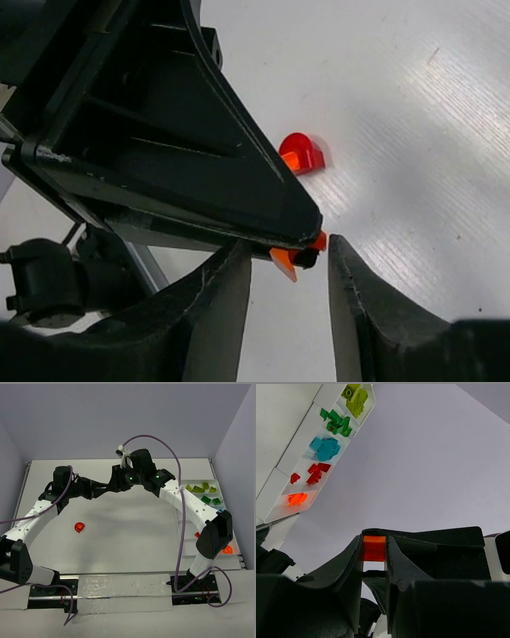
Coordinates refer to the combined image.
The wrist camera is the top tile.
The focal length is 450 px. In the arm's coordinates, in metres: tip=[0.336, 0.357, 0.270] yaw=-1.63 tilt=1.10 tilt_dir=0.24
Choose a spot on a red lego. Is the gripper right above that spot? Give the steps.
Red lego: pixel (303, 154)
Going straight down, the gripper lands at: (288, 244)
Gap right in the picture ≈ -0.135 m (measured in the arm's xy plane; from this camera angle, the point appears right of the landing spot)
Gap up in the picture ≈ 0.092 m
Picture right, in the arm's axes = (cos(yaw), sin(yaw)) = (cos(-1.63), sin(-1.63)) = (-0.059, -0.998)
Picture up, in the arm's axes = (-sin(yaw), cos(yaw)) = (0.998, -0.059)
Move = gap right * picture right + gap up * picture up = -0.135 * (-0.059, -0.998) + 0.092 * (0.998, -0.059) = (0.100, 0.129) m
New position = tip + move = (0.336, 0.357) + (0.100, 0.129) = (0.436, 0.486) m
Length of the move = sqrt(0.100^2 + 0.129^2) = 0.163 m
Lined up (within 0.02 m)? 0.163 >= 0.02, so no
